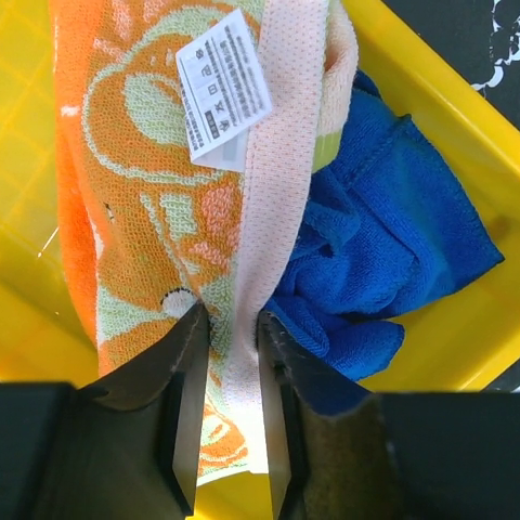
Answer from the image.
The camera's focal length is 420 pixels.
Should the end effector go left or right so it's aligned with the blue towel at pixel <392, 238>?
right
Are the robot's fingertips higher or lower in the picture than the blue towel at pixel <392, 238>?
lower
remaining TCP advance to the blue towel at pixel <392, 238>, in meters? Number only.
0.055
